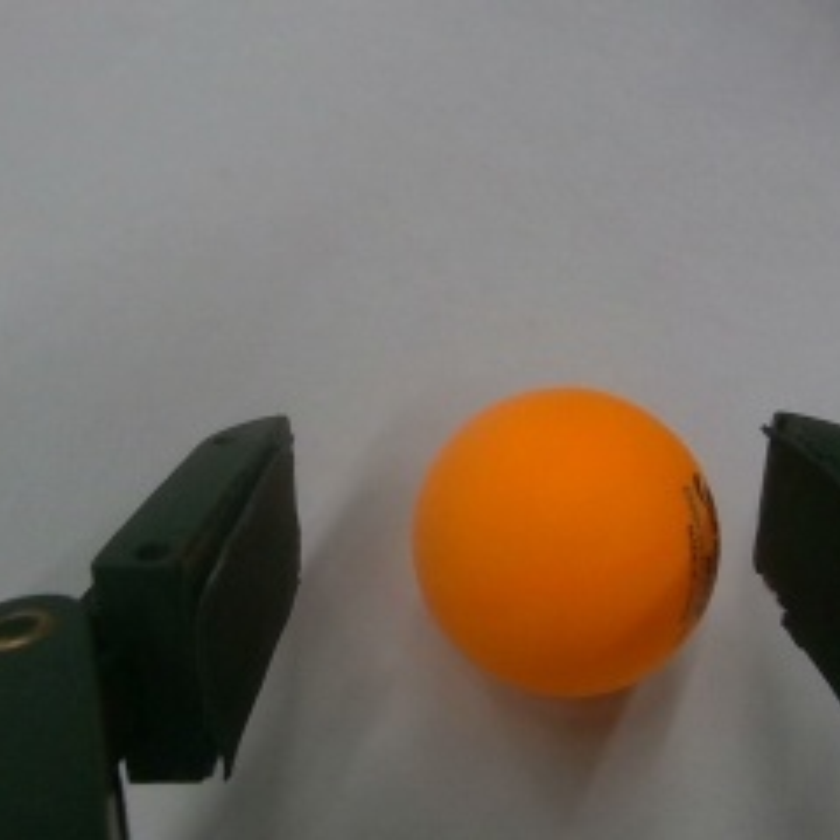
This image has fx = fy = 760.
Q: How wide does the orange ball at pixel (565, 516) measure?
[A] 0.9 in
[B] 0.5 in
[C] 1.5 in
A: [C] 1.5 in
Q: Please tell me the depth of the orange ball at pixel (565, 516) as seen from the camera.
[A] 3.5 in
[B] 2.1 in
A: [A] 3.5 in
